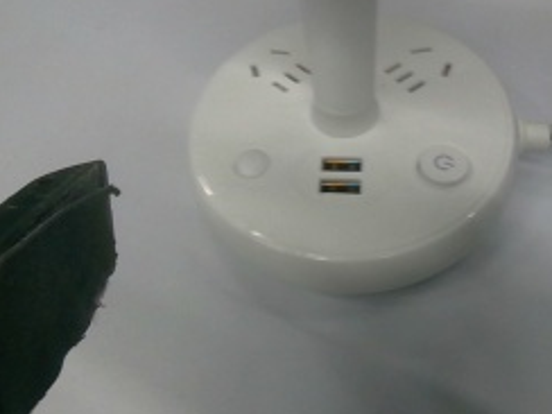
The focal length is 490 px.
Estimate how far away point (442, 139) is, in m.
0.164
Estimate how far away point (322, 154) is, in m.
0.167
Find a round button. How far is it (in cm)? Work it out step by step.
Pixel: (442, 161)
Edges: (419, 165), (469, 165)
Size in the image = 469 - 419 = 50 px
True size ≈ 1.6 cm
Distance from the camera = focal length * true size / size in the image = 490 * 1.6 / 50 = 15.7 cm
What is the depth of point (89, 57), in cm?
26.1
